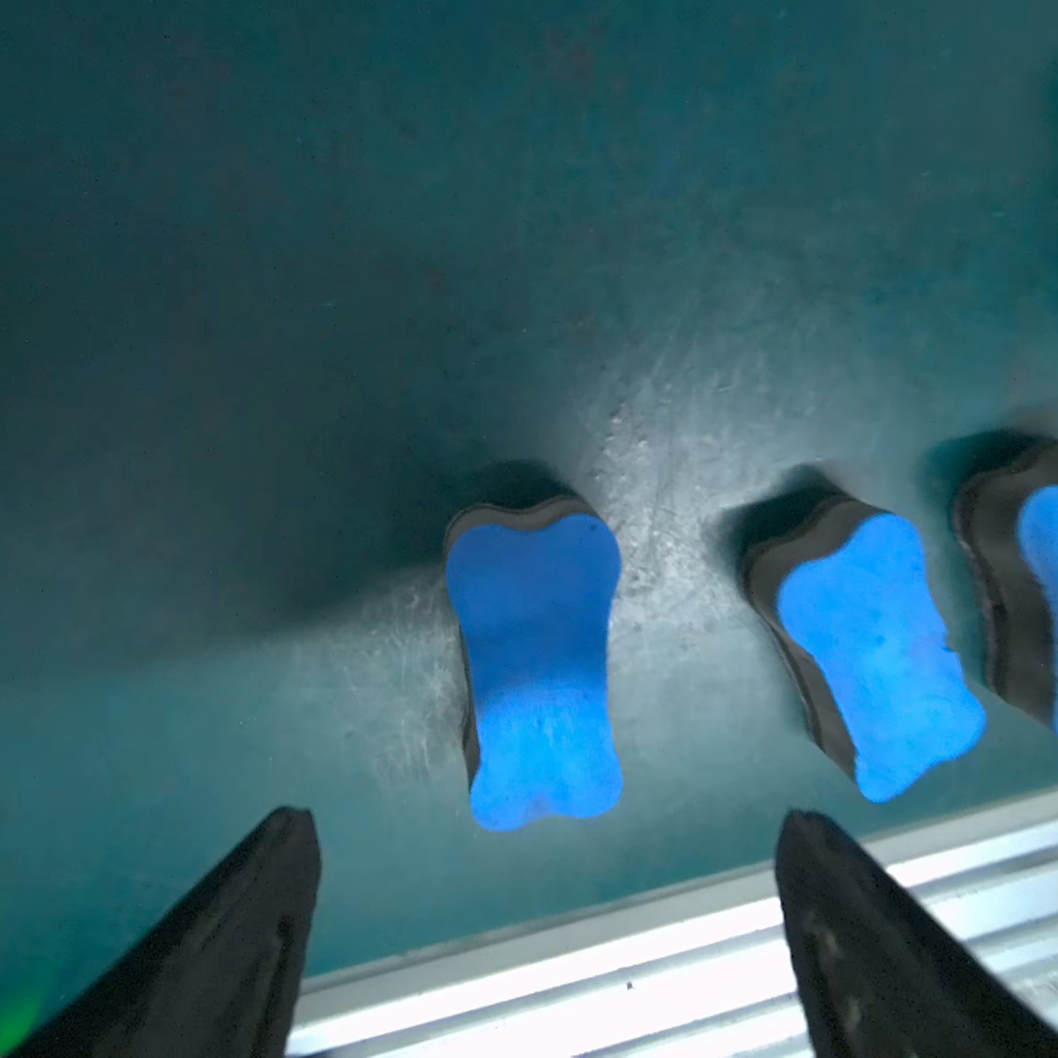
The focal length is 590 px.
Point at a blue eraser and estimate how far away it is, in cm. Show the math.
Pixel: (538, 661)
Endpoints: (526, 508), (560, 815)
Span in the image = √((560 − 526)² + (815 − 508)²) = 309 px
Actual span ≈ 6.9 cm
Depth = focal length × actual span ÷ span in the image = 590 × 6.9 ÷ 309 = 13.2 cm
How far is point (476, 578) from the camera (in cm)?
12.4
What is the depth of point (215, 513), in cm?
13.0
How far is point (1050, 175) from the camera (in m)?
0.14
